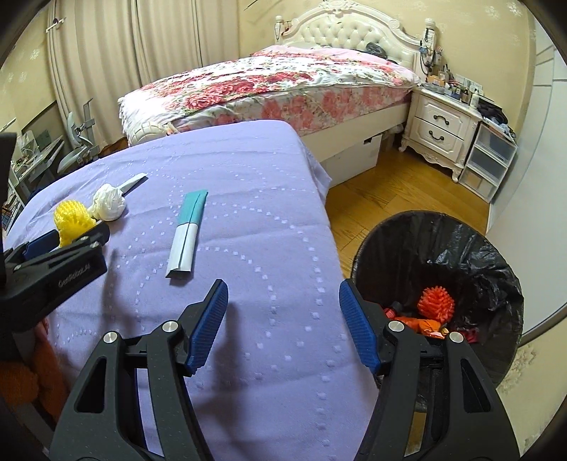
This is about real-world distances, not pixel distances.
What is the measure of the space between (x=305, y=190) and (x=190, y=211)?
0.334ft

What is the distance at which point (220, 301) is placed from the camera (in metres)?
0.103

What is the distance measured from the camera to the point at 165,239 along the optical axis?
0.533 feet

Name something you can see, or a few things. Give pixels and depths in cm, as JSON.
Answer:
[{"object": "black-lined round trash bin", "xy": [471, 255], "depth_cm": 23.5}]

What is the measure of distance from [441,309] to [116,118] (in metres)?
3.070

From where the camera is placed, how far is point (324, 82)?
679 mm

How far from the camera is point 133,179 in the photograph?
0.224m

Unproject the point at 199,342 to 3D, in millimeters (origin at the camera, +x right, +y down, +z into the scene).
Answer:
(-32, 43, 71)

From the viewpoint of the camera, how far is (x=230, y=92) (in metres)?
0.526

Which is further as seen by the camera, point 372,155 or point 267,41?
point 267,41

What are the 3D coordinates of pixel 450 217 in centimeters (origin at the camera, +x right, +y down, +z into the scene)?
(25.3, -1.8, 26.2)

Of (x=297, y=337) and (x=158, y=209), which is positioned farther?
(x=158, y=209)

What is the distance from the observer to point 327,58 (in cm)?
122.6

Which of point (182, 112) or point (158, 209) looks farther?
point (182, 112)

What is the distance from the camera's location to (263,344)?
4.23 inches

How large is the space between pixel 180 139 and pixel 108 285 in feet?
0.833

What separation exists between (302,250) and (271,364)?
0.077 m

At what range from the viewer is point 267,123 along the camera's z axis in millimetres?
312
